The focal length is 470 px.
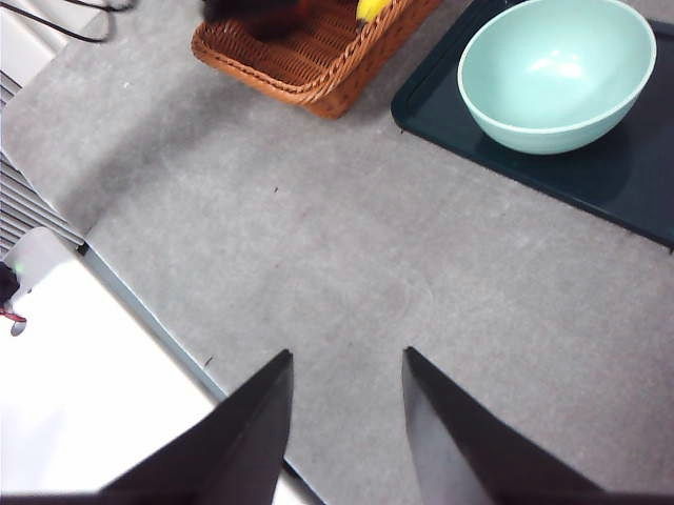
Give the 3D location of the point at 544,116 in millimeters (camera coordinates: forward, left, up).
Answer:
(364, -152, 103)

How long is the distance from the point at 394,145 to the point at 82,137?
1.295 feet

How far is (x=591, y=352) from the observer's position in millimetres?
284

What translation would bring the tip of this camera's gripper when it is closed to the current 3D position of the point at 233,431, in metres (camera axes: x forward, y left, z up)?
(-0.041, 0.020, -0.001)

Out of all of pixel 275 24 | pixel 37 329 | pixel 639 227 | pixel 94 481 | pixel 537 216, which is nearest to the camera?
pixel 639 227

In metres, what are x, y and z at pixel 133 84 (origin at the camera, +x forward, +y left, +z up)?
(0.580, 0.258, 0.203)

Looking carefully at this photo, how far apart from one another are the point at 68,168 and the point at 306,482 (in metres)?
0.452

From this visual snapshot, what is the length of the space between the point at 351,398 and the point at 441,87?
0.269 metres

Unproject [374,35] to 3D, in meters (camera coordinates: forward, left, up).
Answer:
(0.385, -0.023, 0.174)

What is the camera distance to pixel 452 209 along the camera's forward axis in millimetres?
358

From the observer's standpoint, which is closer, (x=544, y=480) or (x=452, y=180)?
(x=544, y=480)

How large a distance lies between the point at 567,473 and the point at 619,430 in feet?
0.776

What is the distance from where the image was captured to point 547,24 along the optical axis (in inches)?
13.96

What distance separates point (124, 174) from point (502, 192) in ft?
1.276

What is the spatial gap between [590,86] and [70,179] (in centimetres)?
52.9

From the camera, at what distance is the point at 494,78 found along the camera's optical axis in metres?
0.369

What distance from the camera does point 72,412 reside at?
1.295 feet

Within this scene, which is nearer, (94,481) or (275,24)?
(94,481)

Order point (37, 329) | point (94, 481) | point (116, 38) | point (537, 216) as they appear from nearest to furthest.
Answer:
point (537, 216) < point (94, 481) < point (37, 329) < point (116, 38)

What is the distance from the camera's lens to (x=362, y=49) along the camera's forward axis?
38.2cm

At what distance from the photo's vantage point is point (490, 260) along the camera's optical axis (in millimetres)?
330

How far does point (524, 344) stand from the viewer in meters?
0.299

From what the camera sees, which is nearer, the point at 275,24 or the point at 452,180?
the point at 452,180

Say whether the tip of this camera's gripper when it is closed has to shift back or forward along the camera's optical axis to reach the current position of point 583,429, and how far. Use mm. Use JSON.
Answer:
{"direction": "forward", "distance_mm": 145}

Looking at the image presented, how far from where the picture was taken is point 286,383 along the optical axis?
4.27 inches

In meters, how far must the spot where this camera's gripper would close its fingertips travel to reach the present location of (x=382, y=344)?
0.211

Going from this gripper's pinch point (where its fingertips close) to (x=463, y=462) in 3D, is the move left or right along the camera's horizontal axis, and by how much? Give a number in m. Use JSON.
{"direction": "right", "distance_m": 0.018}
